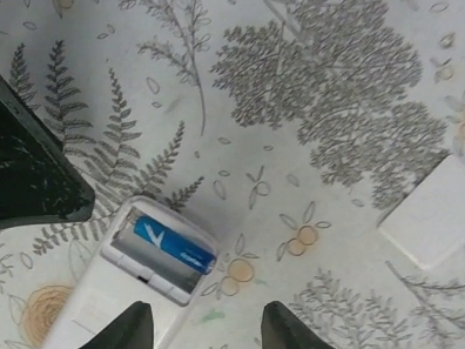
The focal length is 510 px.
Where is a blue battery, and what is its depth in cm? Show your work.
Location: (154, 233)
Edge pixels: (135, 221), (210, 265)
Span in pixels = sqrt((210 - 135)^2 + (265 - 221)^2) = 87 px
True span ≈ 4.2 cm
Depth = focal length * true span / span in pixels = 510 * 4.2 / 87 = 24.6 cm
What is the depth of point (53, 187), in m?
0.186
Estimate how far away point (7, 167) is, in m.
0.172
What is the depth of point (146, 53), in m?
0.243
